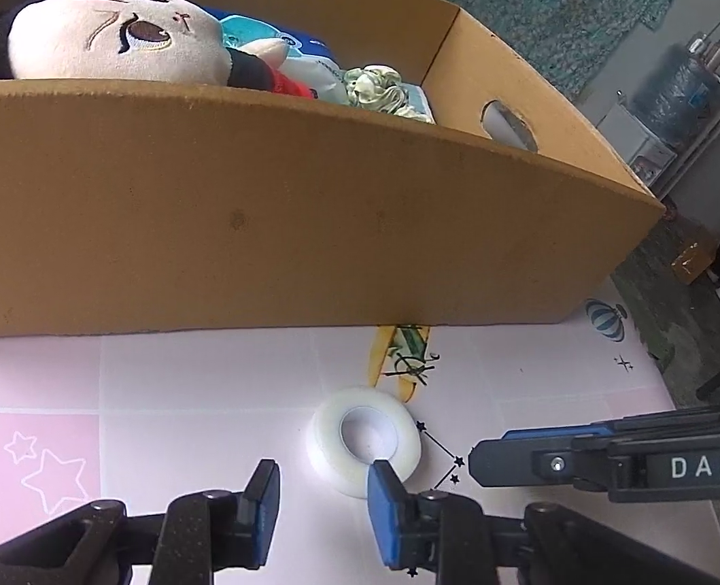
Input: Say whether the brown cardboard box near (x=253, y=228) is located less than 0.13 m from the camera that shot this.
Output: no
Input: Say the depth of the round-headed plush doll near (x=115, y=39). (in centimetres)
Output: about 17.1 cm
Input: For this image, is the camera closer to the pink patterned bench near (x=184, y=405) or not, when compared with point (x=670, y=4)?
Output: yes
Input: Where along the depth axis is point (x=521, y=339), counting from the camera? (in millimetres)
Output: about 295 mm
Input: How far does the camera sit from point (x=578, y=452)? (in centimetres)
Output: about 14.8 cm
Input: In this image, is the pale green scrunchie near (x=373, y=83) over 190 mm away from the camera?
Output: yes
